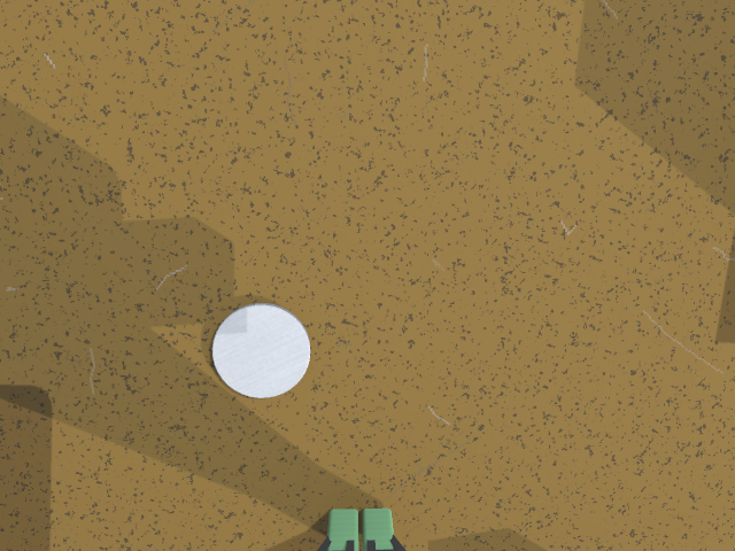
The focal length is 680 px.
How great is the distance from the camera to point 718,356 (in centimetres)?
15.0

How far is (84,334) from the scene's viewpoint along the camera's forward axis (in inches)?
5.53

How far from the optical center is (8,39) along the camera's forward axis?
0.13m

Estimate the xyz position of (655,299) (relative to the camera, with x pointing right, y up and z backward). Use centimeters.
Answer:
(6.2, -0.5, -14.7)

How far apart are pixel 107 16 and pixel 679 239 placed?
124mm

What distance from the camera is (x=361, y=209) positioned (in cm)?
13.9

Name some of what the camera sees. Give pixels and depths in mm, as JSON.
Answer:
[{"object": "coin", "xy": [261, 350], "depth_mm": 141}]

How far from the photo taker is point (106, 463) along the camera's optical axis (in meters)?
0.15

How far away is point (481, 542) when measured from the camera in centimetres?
15.5

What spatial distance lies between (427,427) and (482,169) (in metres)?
0.06

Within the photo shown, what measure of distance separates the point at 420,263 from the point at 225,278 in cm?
4.1

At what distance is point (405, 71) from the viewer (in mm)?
134

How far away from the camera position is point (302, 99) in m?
0.13

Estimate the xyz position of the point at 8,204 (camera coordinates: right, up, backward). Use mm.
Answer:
(-71, 14, -134)
